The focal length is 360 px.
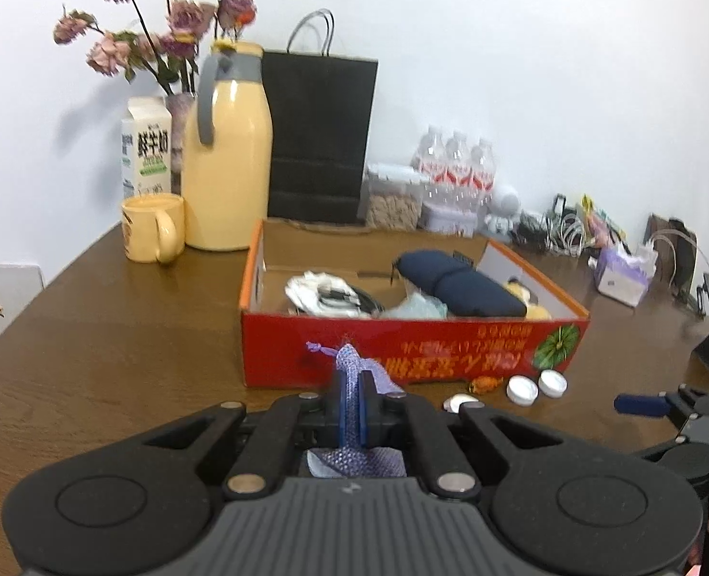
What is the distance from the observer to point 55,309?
303mm

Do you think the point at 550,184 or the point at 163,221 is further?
the point at 550,184

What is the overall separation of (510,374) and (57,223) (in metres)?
0.967

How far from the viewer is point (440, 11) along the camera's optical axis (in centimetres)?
59.3

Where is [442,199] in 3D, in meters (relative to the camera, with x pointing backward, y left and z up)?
(-0.740, -0.189, 0.191)

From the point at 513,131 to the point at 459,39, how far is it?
25.7cm

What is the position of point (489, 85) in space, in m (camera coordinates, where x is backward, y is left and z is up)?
(-0.686, -0.310, 0.467)

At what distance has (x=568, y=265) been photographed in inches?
28.18

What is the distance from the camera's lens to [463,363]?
28.9 cm

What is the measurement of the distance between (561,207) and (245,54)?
2.696 feet

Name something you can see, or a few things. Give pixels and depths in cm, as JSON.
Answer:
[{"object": "box", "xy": [403, 350], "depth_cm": 26.8}, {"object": "table", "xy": [92, 335], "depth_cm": 28.2}]

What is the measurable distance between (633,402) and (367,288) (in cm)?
33.4

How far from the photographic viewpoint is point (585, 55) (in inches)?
25.99

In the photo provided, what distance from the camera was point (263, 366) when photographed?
25.4 centimetres

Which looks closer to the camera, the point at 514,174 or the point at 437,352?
the point at 437,352

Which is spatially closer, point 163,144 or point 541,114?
point 163,144

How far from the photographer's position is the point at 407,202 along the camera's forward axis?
0.651 meters

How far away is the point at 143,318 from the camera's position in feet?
1.065
